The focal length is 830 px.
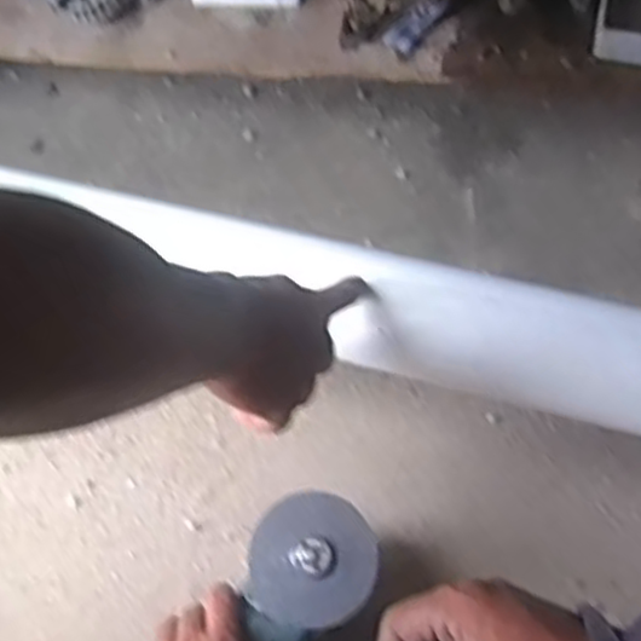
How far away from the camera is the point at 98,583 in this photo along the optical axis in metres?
0.691

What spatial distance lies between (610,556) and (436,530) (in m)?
0.142

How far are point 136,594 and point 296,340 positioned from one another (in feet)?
1.033

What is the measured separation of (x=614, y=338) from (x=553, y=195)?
11.18 inches

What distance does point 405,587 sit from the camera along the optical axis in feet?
2.276

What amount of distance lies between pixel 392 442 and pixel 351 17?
0.393 metres

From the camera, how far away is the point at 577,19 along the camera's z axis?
763mm

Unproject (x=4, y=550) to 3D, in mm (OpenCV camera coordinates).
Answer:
(-265, 193, 698)

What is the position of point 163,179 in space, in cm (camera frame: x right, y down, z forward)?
(-15.9, -14.3, 82.9)

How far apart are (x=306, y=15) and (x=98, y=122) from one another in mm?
242

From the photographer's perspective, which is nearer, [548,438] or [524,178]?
[548,438]

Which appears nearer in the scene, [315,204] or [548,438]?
[548,438]

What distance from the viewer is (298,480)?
28.38 inches

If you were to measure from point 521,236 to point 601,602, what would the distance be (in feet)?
1.089

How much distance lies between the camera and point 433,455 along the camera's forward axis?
0.730 m

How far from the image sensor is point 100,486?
2.354 ft

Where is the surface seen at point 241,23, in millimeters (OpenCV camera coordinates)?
(-77, -289, 790)

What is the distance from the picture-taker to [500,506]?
0.715 meters

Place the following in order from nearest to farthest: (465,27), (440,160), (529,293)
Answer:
(529,293) → (465,27) → (440,160)

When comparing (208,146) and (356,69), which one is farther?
(208,146)

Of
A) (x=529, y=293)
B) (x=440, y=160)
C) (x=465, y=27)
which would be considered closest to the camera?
(x=529, y=293)

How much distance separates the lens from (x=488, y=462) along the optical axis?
2.389 ft

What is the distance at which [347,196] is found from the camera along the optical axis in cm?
83.3
